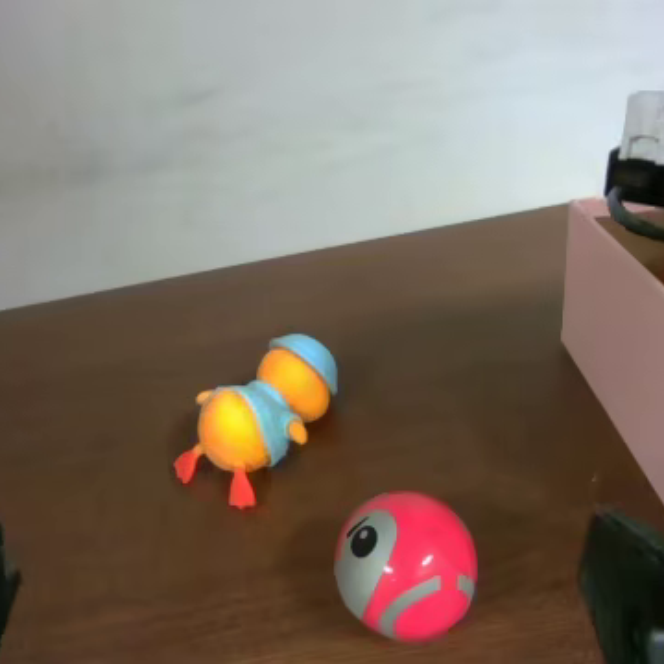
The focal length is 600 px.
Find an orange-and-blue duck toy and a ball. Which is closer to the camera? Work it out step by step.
Orange-and-blue duck toy: at (253, 415), depth ≈ 33.5 cm
Ball: at (404, 559), depth ≈ 22.5 cm
Depths: 22.5 < 33.5
Answer: ball
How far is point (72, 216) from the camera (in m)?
0.594
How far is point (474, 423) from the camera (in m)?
0.362
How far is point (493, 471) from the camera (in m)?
0.326
